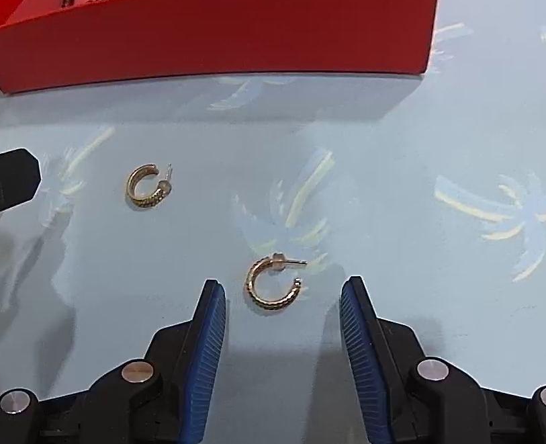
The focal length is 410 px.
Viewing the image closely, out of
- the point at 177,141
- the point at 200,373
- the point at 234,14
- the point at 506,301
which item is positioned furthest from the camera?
the point at 177,141

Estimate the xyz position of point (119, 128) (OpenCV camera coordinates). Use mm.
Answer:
(-71, -42, 179)

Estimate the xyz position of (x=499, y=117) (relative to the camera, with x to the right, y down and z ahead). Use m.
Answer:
(0.093, -0.041, 0.149)

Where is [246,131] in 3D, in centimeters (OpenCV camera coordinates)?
(-1.1, -3.6, 16.5)

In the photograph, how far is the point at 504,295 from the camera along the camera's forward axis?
121mm

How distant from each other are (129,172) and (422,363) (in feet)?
0.445

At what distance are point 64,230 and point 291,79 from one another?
0.117 meters

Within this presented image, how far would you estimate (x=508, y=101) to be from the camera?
0.151 metres

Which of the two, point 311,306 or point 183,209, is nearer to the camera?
point 311,306

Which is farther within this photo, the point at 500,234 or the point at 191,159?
the point at 191,159

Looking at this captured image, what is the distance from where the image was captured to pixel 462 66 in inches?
6.40

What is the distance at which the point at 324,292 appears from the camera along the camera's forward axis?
13.3 cm

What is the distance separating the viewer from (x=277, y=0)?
0.137 metres

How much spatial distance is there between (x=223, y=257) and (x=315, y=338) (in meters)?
0.042

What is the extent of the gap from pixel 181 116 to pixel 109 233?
2.34 inches

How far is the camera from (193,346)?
0.301ft

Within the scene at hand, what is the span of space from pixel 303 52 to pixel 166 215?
85 millimetres

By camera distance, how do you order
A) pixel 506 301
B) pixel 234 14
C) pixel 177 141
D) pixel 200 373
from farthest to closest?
pixel 177 141 > pixel 234 14 > pixel 506 301 > pixel 200 373

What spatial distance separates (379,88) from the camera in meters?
0.164

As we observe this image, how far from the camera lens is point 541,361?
10.9 cm

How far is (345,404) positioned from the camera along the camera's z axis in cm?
11.6

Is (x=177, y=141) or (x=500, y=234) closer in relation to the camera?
(x=500, y=234)

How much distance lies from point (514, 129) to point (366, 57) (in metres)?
0.068
